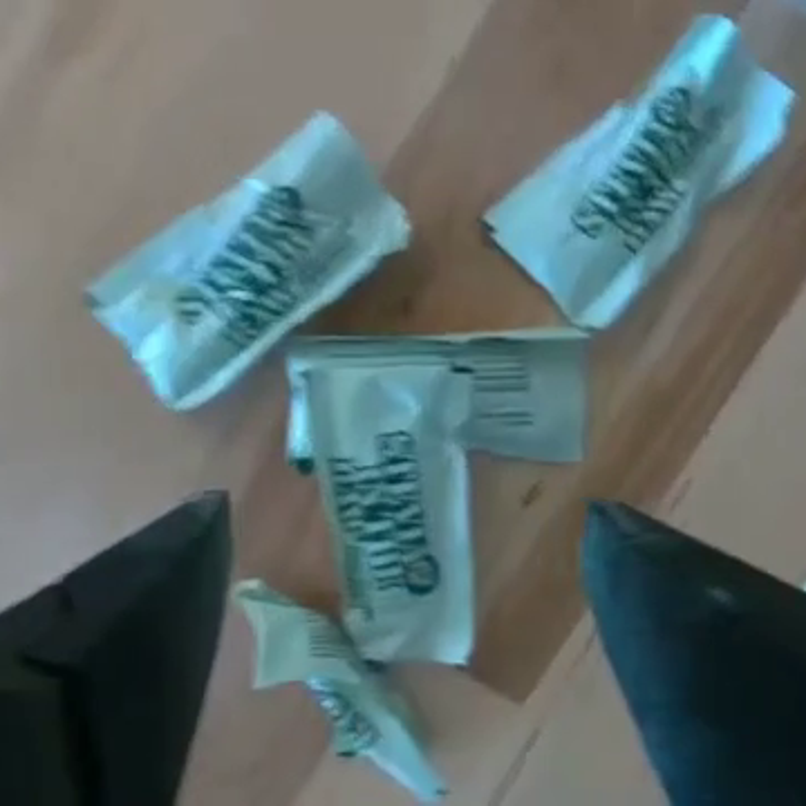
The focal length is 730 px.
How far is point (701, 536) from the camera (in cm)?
15.7
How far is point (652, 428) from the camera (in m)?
0.154
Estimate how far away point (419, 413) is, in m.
0.141
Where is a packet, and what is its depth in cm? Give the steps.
Position in the image: (265, 254)
Endpoints: (132, 354), (372, 175)
Size in pixels = sqrt((372 - 132)^2 + (354 - 175)^2) = 299 px
Real size: about 5.9 cm
Distance from the camera = focal length * real size / size in pixels = 730 * 5.9 / 299 = 14.4 cm
